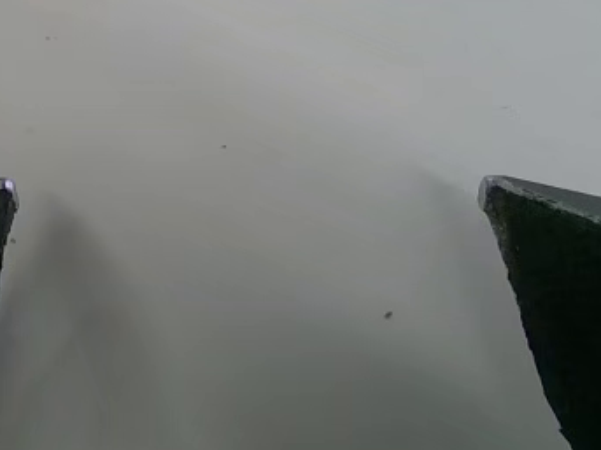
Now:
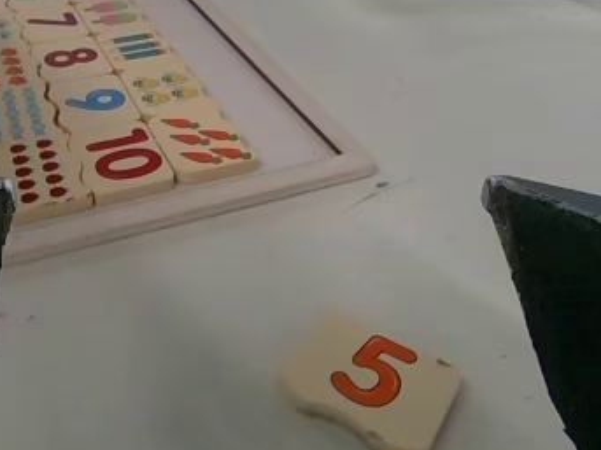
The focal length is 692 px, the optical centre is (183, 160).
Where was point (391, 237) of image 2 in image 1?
out of view
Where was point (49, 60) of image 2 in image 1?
out of view
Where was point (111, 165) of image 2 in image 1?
out of view
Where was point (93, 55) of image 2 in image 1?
out of view
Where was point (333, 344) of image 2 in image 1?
out of view
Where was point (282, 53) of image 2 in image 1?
out of view
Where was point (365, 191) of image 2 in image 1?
out of view
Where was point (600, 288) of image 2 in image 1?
on the gripper
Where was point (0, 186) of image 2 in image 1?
on the gripper
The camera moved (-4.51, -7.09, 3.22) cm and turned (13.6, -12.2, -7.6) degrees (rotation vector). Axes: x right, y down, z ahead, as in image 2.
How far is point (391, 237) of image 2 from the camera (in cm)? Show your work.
Match in image 1: out of view, so can't triangulate
Depth by eye ≈ 20.4 cm
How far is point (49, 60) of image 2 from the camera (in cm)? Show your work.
Match in image 1: out of view, so can't triangulate
Depth by eye ≈ 28.0 cm
